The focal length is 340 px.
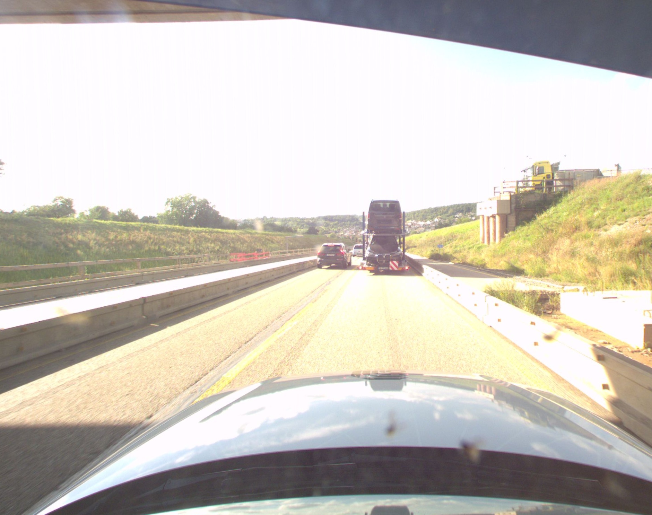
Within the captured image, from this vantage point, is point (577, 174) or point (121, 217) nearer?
point (577, 174)

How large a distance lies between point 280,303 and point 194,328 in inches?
105

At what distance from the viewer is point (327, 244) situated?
20.9 m

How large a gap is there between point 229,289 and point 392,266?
795 cm

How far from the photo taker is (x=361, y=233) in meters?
17.2

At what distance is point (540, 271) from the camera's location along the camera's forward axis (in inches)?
517

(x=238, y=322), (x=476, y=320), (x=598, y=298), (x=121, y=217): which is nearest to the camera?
(x=476, y=320)

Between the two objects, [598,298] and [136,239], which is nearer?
[598,298]

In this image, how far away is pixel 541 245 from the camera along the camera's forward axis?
16.1 meters

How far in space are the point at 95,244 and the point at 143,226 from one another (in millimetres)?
20308

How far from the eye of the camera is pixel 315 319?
7085 millimetres

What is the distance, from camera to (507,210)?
2762cm

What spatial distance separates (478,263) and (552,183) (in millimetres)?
14482

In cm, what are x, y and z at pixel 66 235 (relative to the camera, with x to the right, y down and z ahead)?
(-3888, -349, 5788)

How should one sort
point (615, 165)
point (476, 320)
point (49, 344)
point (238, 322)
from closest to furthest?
point (49, 344), point (476, 320), point (238, 322), point (615, 165)

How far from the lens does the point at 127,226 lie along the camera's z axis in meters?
75.1

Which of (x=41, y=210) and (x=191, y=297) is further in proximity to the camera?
(x=41, y=210)

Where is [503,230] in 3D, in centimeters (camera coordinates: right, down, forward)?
(1579, -236, 2764)

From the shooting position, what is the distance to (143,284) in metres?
17.3

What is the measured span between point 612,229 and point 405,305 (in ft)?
41.1

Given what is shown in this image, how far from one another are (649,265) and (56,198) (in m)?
85.5

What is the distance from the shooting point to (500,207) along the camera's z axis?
27711mm

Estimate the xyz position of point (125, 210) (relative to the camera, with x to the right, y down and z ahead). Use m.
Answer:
(-46.05, -11.10, 86.65)
